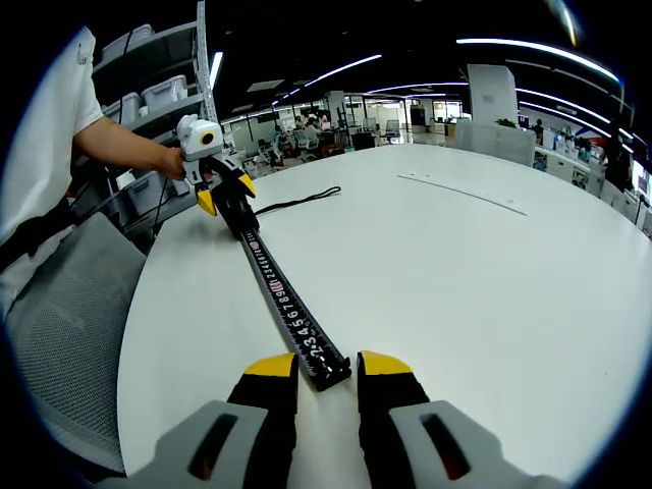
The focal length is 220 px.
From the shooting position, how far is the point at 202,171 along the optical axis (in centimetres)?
33.0

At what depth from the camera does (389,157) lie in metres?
0.69

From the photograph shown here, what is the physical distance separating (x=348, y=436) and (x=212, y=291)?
203 mm

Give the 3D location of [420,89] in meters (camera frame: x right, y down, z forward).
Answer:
(2.583, -4.653, 4.472)

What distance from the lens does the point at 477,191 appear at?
348 mm

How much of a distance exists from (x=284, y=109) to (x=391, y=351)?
6.64 metres

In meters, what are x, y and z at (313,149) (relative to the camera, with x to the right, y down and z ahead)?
(-0.389, -2.369, 4.593)

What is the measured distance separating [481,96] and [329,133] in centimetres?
374.8

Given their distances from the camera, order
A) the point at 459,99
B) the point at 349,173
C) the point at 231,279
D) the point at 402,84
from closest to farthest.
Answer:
the point at 231,279 < the point at 349,173 < the point at 459,99 < the point at 402,84

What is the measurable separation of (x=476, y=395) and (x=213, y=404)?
0.14 meters

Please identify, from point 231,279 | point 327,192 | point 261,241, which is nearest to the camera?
point 231,279

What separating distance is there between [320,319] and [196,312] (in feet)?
0.45

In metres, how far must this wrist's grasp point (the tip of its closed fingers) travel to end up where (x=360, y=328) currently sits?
0.04

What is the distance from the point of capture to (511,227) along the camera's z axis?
0.23 meters

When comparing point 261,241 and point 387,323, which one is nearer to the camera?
point 387,323

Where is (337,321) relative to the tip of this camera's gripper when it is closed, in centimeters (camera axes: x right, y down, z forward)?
(0.2, -0.7, 3.8)

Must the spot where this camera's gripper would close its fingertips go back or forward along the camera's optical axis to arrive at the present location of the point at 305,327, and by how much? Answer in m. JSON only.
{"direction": "forward", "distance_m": 0.023}

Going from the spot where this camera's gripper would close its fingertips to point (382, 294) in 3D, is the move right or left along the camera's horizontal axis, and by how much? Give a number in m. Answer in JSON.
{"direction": "right", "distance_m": 0.041}

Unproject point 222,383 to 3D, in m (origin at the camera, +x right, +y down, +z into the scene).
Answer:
(-0.080, 0.098, 0.124)

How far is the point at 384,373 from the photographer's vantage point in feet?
0.27

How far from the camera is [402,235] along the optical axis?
25.2 cm

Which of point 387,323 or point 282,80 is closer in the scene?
point 387,323

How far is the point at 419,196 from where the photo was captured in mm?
352

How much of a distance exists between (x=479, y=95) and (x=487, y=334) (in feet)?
18.24

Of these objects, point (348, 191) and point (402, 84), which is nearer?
point (348, 191)

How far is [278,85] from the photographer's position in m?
4.32

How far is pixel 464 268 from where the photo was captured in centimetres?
18.6
